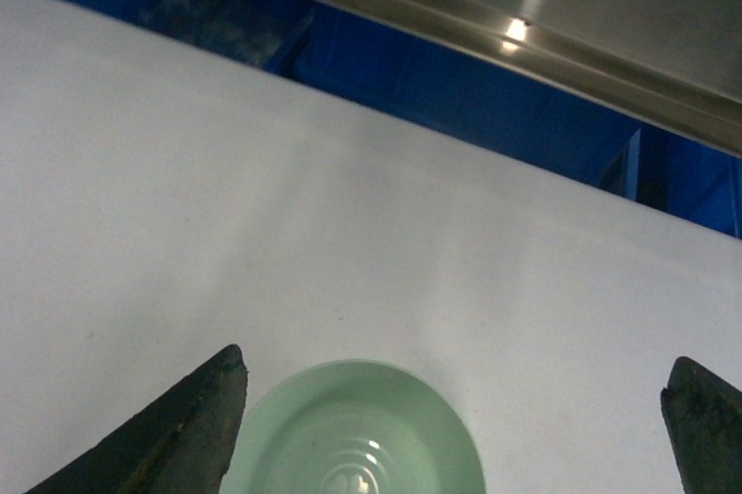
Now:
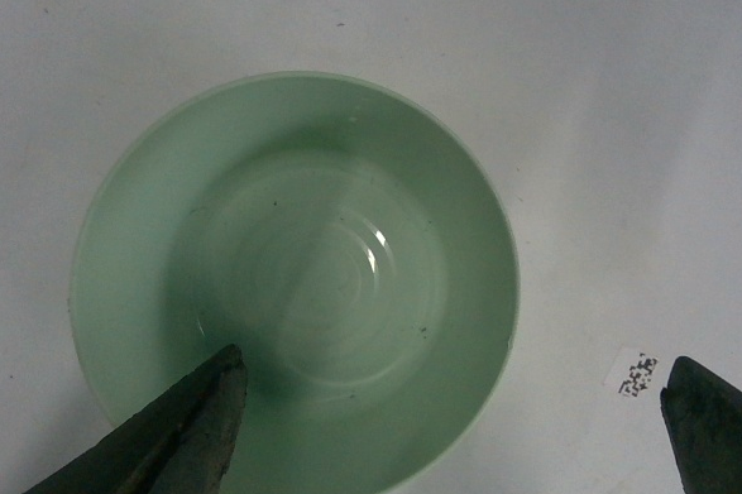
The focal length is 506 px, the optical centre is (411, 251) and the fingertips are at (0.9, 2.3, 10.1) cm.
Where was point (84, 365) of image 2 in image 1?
out of view
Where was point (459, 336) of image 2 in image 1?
out of view
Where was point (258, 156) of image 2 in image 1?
[300, 413]
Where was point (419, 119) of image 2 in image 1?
[403, 374]
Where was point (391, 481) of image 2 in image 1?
out of view
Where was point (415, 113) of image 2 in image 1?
[400, 371]
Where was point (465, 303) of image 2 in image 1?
[453, 491]
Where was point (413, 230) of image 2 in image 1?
[408, 445]
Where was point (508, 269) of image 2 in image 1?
[475, 461]
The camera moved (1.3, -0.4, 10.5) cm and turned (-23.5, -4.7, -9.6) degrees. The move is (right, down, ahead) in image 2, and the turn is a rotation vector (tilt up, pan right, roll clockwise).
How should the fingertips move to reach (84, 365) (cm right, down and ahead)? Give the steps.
Same point in image 1: out of view, so can't triangulate
Estimated depth ≈ 12.3 cm
Right of the camera = (x - centre x) · depth / focal length = (84 - 411) · 12.3 / 506 = -7.9 cm
Down from the camera = (y - centre y) · depth / focal length = (365 - 251) · 12.3 / 506 = 2.8 cm
From the fingertips = (right, down, depth) - fingertips = (-7.9, 2.8, 12.3) - (0.9, 2.3, 10.1) = (-8.8, 0.5, 2.2) cm
Between the fingers? no
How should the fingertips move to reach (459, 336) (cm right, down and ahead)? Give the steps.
Same point in image 1: out of view, so can't triangulate
Estimated depth ≈ 17.5 cm
Right of the camera = (x - centre x) · depth / focal length = (459 - 411) · 17.5 / 506 = 1.7 cm
Down from the camera = (y - centre y) · depth / focal length = (336 - 251) · 17.5 / 506 = 2.9 cm
From the fingertips = (right, down, depth) - fingertips = (1.7, 2.9, 17.5) - (0.9, 2.3, 10.1) = (0.8, 0.6, 7.4) cm
Between the fingers? no
